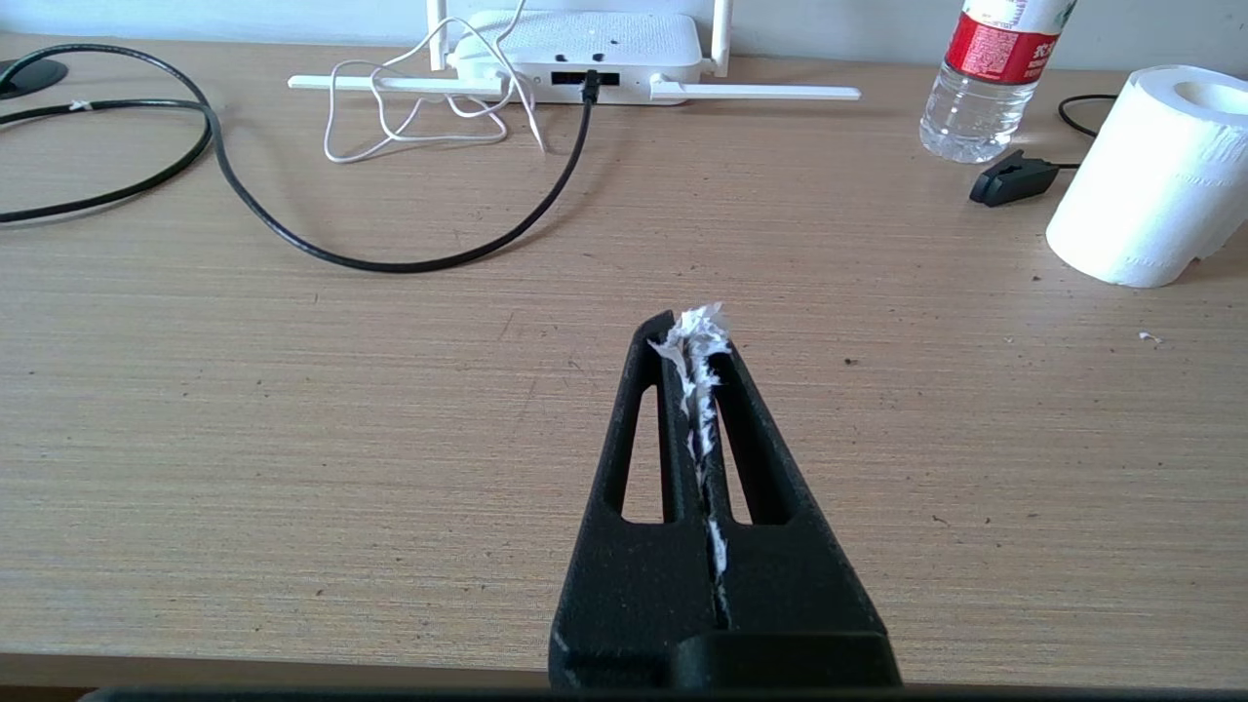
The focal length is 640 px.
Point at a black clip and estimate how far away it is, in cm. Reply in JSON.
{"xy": [1020, 176], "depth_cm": 43.7}
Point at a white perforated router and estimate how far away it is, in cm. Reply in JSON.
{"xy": [639, 47], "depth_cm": 53.6}
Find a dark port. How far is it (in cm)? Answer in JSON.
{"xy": [561, 76], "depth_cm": 51.8}
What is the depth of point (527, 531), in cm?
26.7
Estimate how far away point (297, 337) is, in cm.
33.5
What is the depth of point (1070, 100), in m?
0.576
